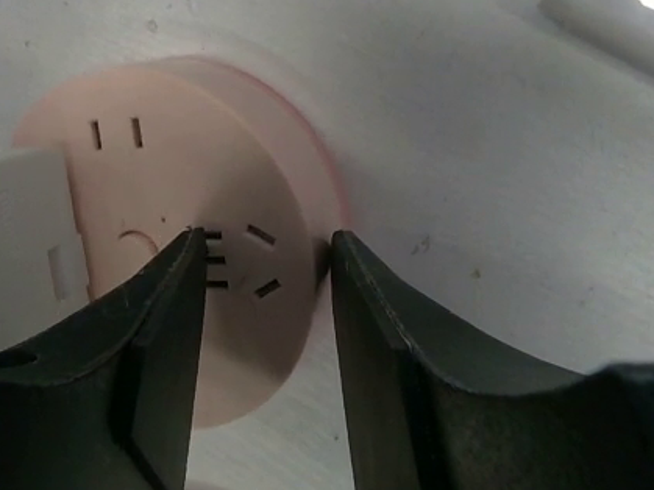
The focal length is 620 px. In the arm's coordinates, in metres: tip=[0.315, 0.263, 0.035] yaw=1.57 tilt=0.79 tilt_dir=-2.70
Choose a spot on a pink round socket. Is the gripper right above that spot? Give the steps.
Pink round socket: at (175, 145)
Going straight down, the gripper lands at: (267, 245)
Error right in the image ≈ -0.022 m
Error up in the image ≈ 0.024 m
Image right, in the arm's axes = (cos(yaw), sin(yaw)) = (cos(1.57), sin(1.57)) = (0.001, 1.000)
Image up, in the arm's axes = (-sin(yaw), cos(yaw)) = (-1.000, 0.001)
Move = error right × image right + error up × image up = -0.022 × (0.001, 1.000) + 0.024 × (-1.000, 0.001) = (-0.024, -0.022) m
Goal = tip + move = (0.315, 0.263) + (-0.024, -0.022) = (0.291, 0.241) m
Length of the move = √((-0.024)² + (-0.022)²) = 0.033 m
Lined up (within 0.02 m)? 0.033 ≥ 0.02, so no
